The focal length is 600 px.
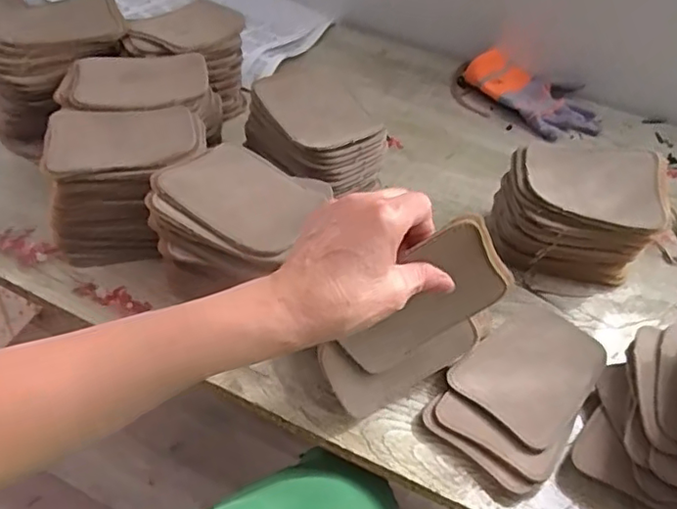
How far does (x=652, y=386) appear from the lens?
0.434m

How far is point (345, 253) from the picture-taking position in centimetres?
33.7

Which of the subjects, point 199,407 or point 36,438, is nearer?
point 36,438

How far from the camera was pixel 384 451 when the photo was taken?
438 millimetres

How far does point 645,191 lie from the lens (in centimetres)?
52.1

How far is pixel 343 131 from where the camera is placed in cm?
53.4

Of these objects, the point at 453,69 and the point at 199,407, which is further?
the point at 199,407

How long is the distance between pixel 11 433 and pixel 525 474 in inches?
12.81

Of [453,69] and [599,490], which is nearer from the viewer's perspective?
[599,490]

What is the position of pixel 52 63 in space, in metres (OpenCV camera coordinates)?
(-0.289, -0.193, 0.608)

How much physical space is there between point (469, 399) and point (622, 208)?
21.5cm

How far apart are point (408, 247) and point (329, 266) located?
0.219 ft

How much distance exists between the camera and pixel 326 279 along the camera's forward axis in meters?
0.333

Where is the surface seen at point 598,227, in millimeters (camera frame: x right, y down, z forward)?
(221, -23, 513)

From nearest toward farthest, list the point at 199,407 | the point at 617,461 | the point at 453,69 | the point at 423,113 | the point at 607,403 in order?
the point at 617,461 → the point at 607,403 → the point at 423,113 → the point at 453,69 → the point at 199,407

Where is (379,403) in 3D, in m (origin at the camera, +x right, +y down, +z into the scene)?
(0.030, 0.112, 0.452)

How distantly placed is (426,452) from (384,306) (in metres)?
0.155

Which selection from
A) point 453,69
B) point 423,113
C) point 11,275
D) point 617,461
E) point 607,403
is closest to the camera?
point 617,461

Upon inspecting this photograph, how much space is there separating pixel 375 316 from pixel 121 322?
0.460 feet

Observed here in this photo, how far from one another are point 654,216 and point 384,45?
50.5 centimetres

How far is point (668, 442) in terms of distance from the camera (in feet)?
1.302

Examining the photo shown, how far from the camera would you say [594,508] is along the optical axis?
1.392 ft

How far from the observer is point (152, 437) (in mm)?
997
